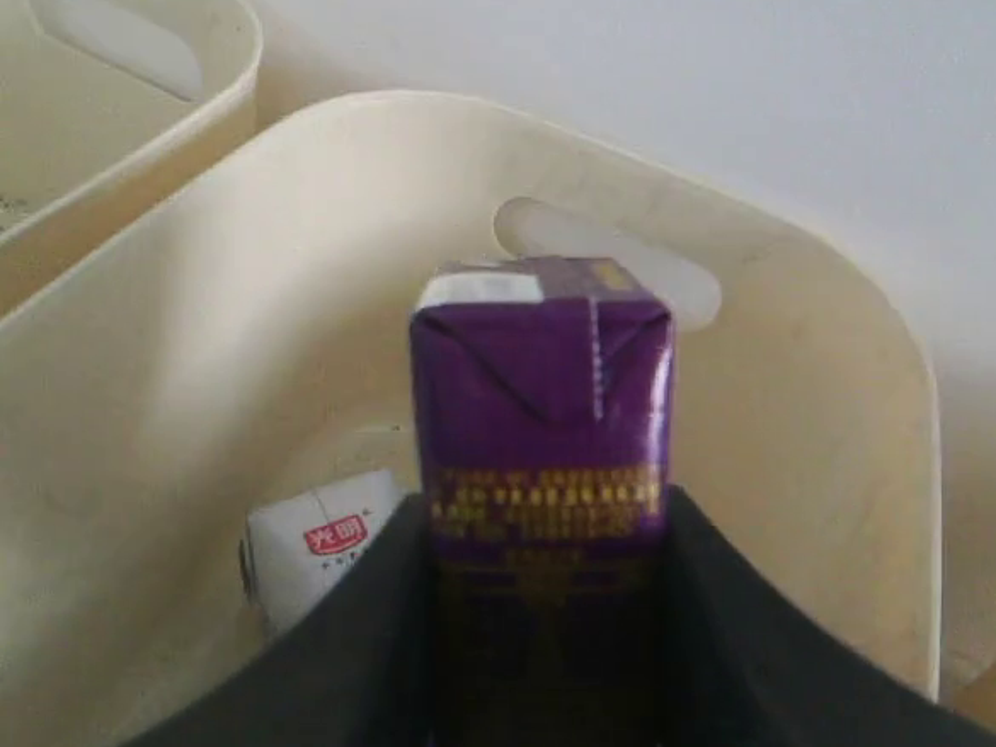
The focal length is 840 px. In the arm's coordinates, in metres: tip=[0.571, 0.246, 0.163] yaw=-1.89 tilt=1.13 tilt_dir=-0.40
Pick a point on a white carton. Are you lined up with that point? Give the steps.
White carton: at (315, 547)
Where the gripper would land if lowered straight down: (538, 549)
Gap right in the picture ~ -0.041 m
Gap up in the picture ~ 0.060 m
Picture right, in the arm's axes = (cos(yaw), sin(yaw)) = (cos(-1.89), sin(-1.89)) = (-0.314, -0.949)
Picture up, in the arm's axes = (-sin(yaw), cos(yaw)) = (0.949, -0.314)
Move = gap right * picture right + gap up * picture up = -0.041 * (-0.314, -0.949) + 0.060 * (0.949, -0.314) = (0.070, 0.020) m
Goal = tip + move = (0.571, 0.246) + (0.070, 0.020) = (0.641, 0.266) m
Length of the move = sqrt(0.070**2 + 0.020**2) = 0.073 m
Lined up (within 0.02 m)? 0.073 >= 0.02, so no
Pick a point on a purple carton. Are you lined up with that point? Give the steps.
Purple carton: at (542, 448)
Where the gripper would land if lowered straight down: (538, 549)
Gap right in the picture ~ -0.008 m
Gap up in the picture ~ -0.011 m (measured parallel to the ground, though from here the point appears above the landing spot)
Picture right, in the arm's axes = (cos(yaw), sin(yaw)) = (cos(-1.89), sin(-1.89)) = (-0.314, -0.949)
Picture up, in the arm's axes = (-sin(yaw), cos(yaw)) = (0.949, -0.314)
Move = gap right * picture right + gap up * picture up = -0.008 * (-0.314, -0.949) + (-0.011) * (0.949, -0.314) = (-0.008, 0.011) m
Goal = tip + move = (0.571, 0.246) + (-0.008, 0.011) = (0.563, 0.257) m
Length of the move = sqrt((-0.008)**2 + 0.011**2) = 0.014 m
Lined up (within 0.02 m)? 0.014 < 0.02, so yes
